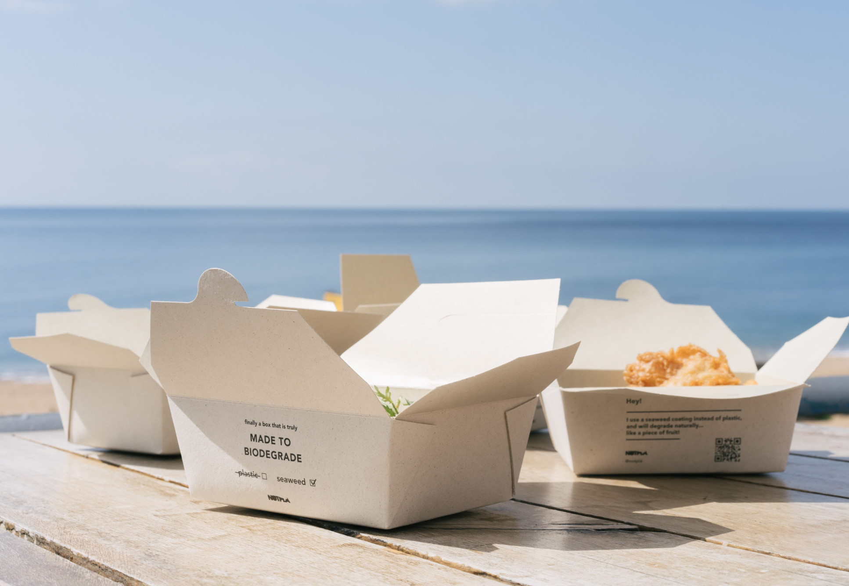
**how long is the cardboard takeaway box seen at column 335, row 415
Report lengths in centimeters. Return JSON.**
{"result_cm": 22.8}

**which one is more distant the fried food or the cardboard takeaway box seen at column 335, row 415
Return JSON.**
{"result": "fried food"}

